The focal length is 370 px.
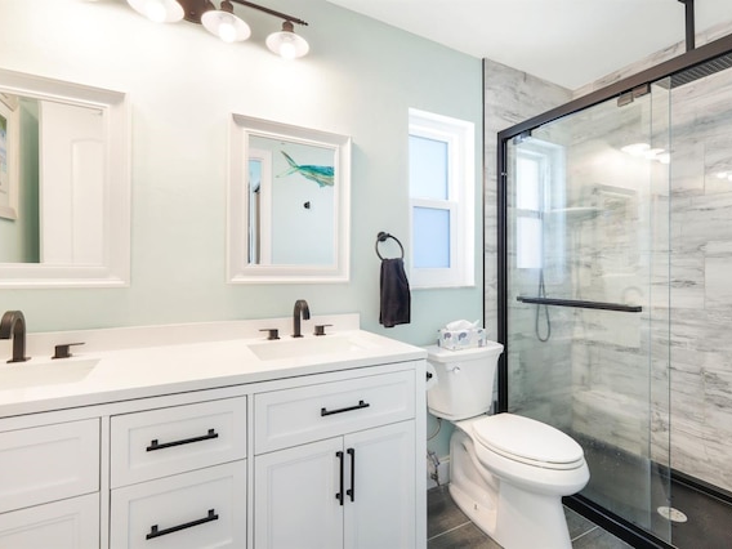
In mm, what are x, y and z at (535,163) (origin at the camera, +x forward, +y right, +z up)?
(2214, 1023, 671)

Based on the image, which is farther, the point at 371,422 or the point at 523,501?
the point at 523,501

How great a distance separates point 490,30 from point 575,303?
61.2 inches

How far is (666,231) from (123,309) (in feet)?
7.87

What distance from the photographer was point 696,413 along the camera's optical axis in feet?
6.66

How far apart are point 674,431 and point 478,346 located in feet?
4.37

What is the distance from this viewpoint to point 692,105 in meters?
2.05

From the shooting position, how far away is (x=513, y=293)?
2274 mm

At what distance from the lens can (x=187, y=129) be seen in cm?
153

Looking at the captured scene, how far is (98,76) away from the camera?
4.61ft

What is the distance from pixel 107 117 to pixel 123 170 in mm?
195

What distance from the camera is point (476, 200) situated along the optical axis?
223 centimetres

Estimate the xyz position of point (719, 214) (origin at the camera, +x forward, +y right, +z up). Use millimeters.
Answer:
(1935, 1895, 320)

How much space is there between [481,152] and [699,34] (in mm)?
1313

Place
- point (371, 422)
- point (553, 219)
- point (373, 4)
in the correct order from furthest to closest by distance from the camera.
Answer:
point (553, 219) → point (373, 4) → point (371, 422)

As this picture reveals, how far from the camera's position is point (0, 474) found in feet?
2.89

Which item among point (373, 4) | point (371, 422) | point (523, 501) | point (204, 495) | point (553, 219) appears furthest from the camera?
point (553, 219)

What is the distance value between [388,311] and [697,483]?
198 cm

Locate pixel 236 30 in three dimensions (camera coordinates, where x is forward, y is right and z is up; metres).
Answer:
(1.52, -0.52, 0.98)

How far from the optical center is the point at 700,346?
2.01m

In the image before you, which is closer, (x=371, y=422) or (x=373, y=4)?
(x=371, y=422)

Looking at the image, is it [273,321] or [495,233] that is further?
[495,233]

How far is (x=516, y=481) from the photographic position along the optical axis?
147 centimetres
